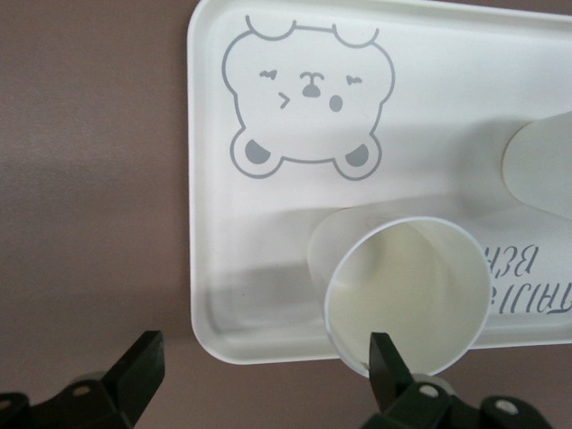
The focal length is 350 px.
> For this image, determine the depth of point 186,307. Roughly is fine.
Looks like 9 in.
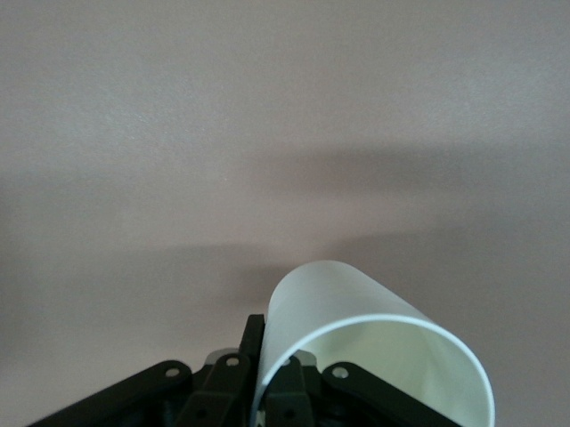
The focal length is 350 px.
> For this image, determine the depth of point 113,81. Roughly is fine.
Looks like 9 in.
